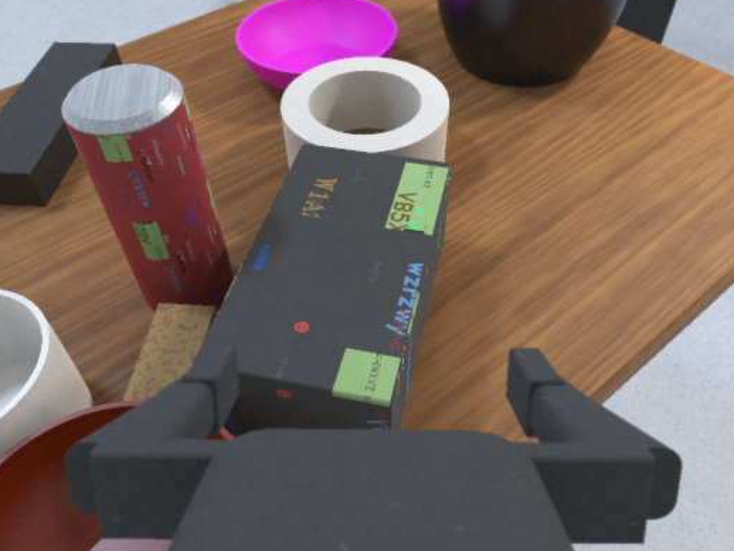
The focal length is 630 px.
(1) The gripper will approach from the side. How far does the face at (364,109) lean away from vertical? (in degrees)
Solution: 0
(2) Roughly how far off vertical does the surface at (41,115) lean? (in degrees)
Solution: 90
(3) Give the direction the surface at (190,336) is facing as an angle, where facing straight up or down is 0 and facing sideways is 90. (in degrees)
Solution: 0
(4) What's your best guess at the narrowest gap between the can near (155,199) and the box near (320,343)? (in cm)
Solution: 2.7
